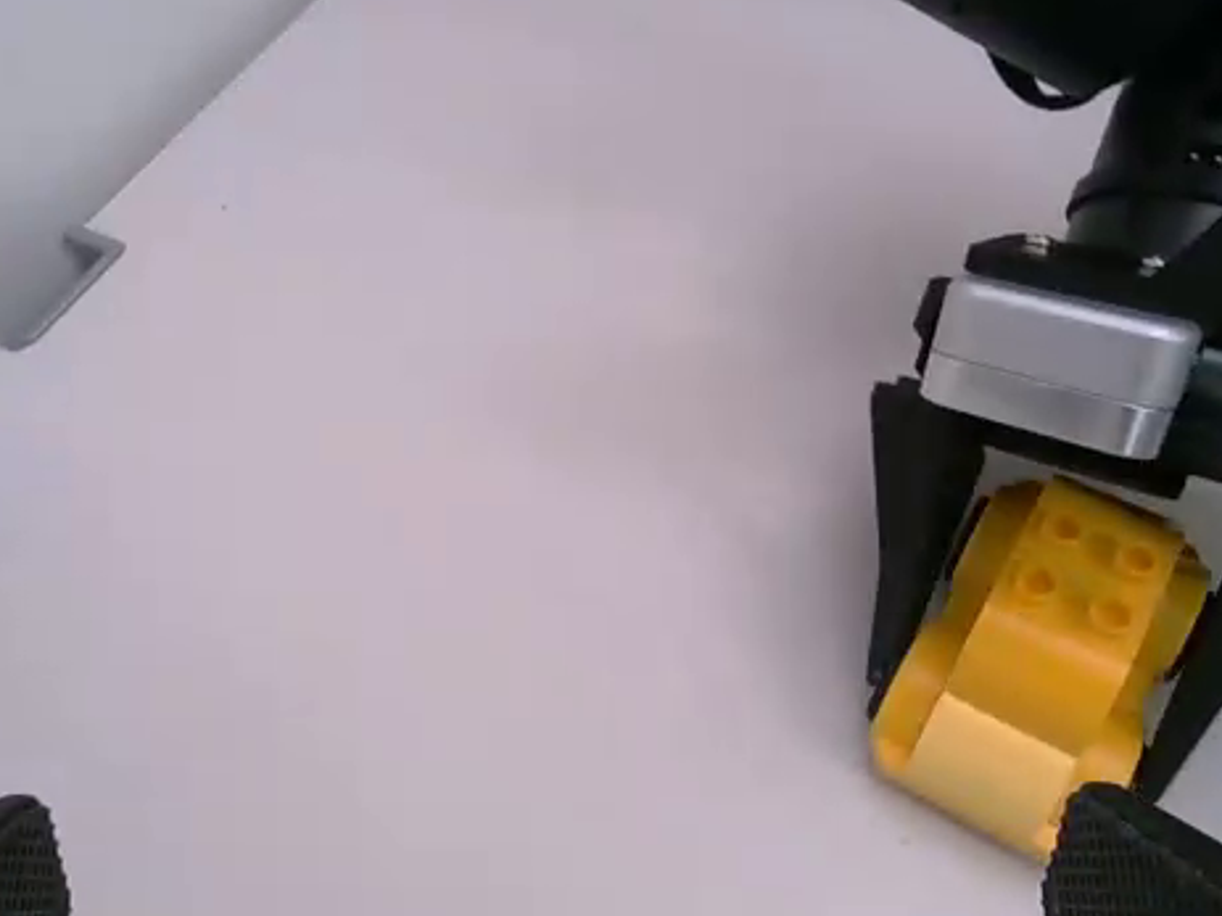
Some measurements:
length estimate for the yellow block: 8.2 centimeters
